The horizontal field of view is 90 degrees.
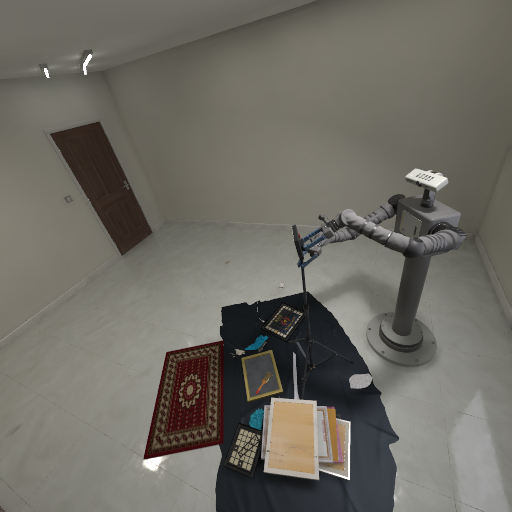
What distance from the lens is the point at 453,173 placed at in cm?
283.7

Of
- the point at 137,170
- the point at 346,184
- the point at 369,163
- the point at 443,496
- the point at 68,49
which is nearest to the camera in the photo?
the point at 443,496

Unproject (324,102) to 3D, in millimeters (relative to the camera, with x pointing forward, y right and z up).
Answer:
(2923, 790, 1771)

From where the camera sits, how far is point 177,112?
3.719 m

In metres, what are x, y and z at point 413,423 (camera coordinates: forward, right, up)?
(1.738, 1.081, -1.149)

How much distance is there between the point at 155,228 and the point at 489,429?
515.2cm

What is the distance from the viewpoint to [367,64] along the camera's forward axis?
8.472 feet

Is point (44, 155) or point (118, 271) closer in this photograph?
point (44, 155)

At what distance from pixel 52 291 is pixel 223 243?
97.67 inches

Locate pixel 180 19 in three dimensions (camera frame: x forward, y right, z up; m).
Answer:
(2.088, -0.622, 1.950)

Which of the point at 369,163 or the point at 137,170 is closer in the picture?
the point at 369,163

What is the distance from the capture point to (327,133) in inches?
122.05

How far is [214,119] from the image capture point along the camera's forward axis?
11.679 feet

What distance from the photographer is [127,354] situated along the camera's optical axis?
2.663 meters

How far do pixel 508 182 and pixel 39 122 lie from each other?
17.558 ft

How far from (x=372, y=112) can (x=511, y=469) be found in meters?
3.131

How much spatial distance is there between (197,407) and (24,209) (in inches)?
125.79

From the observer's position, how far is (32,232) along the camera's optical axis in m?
3.245

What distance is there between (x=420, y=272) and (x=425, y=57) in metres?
2.148

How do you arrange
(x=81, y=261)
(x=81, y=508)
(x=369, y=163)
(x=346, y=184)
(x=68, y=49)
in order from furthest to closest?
1. (x=81, y=261)
2. (x=346, y=184)
3. (x=369, y=163)
4. (x=68, y=49)
5. (x=81, y=508)

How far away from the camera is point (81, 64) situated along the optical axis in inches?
111.72

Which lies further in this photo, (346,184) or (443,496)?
(346,184)

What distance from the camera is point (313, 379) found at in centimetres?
210.3
